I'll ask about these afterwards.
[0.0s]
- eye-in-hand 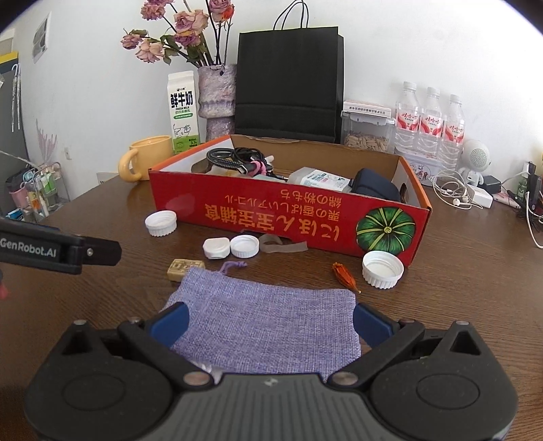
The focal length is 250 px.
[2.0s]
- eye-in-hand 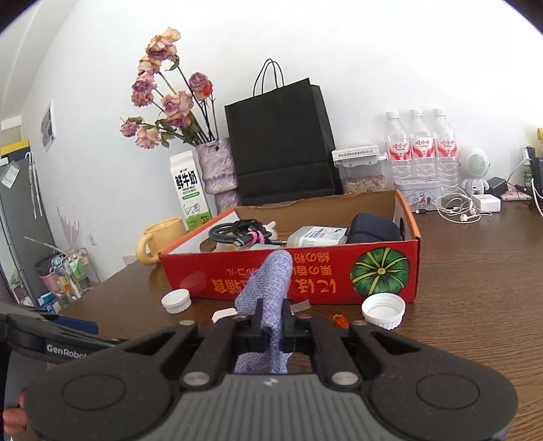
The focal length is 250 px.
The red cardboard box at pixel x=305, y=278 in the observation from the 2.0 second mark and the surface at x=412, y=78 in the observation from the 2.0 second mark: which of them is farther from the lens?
The surface at x=412, y=78 in the observation from the 2.0 second mark is further away.
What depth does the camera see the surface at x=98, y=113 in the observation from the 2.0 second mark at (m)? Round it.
That's 0.93 metres.
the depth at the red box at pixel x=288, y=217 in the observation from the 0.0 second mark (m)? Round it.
The red box at pixel x=288, y=217 in the observation from the 0.0 second mark sits about 0.26 metres away.
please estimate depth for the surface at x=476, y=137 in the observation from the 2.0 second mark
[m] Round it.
It's about 0.43 metres away.
